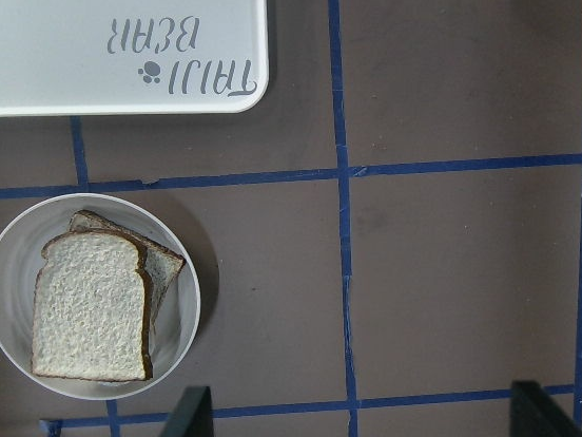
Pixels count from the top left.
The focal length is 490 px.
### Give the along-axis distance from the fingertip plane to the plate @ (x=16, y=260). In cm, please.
~29.8 cm

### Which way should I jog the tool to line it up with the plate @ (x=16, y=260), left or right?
left

